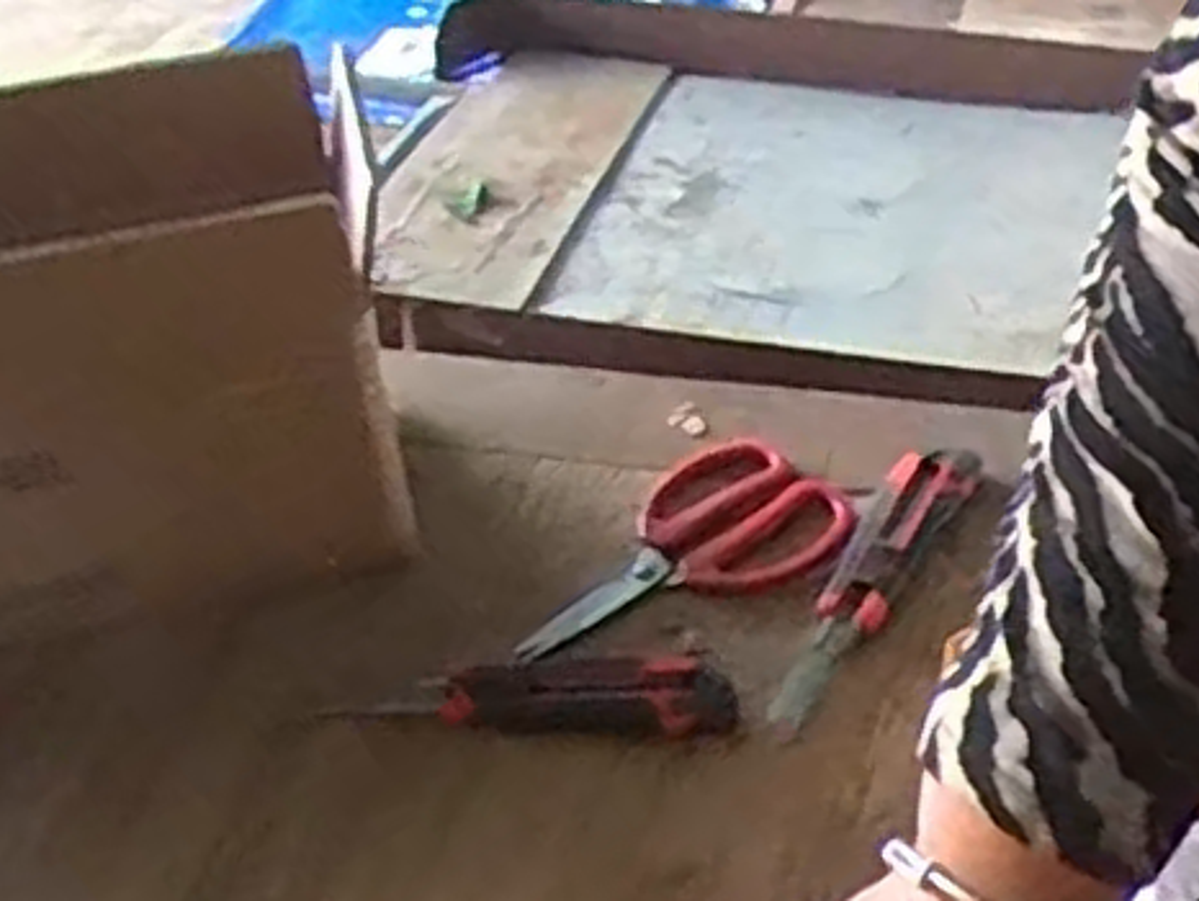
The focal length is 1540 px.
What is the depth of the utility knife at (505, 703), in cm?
72.0
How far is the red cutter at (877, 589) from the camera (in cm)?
77.0
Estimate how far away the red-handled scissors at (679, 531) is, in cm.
79.0
